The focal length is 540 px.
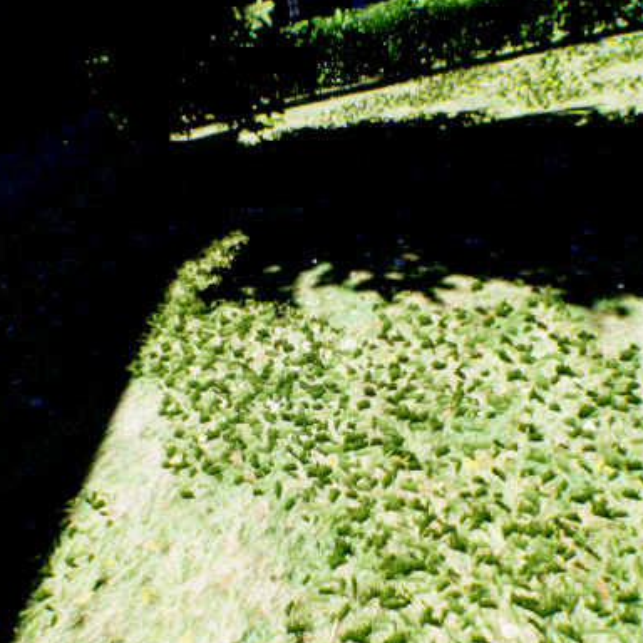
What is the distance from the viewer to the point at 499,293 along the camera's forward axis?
504 cm

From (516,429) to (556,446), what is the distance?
27 cm

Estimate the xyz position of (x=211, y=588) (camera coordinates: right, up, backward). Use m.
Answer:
(-0.60, -1.45, -2.72)

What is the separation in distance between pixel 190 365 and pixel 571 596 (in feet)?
11.7

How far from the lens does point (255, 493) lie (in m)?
3.28

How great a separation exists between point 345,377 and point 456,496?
1.49m

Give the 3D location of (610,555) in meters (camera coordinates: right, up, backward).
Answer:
(1.41, -1.15, -2.54)

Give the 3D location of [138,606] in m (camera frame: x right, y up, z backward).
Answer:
(-1.00, -1.55, -2.68)

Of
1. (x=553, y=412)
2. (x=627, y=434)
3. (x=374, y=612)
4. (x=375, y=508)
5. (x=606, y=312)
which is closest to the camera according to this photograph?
(x=374, y=612)

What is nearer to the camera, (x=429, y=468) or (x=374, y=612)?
(x=374, y=612)

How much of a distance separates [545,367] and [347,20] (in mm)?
16998

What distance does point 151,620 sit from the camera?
2.60 metres

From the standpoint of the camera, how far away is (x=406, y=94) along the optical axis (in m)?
15.6

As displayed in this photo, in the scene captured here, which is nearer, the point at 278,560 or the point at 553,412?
the point at 278,560

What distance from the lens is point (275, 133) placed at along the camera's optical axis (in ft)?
48.2

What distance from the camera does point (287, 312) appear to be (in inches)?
211

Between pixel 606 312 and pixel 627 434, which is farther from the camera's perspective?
pixel 606 312

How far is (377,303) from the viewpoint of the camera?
17.4 ft

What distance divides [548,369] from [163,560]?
2.94 metres

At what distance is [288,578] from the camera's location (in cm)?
270

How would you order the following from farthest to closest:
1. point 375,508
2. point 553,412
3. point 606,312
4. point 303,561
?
point 606,312
point 553,412
point 375,508
point 303,561

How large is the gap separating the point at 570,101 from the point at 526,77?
3.66 meters

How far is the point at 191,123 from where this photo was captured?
19.4 m
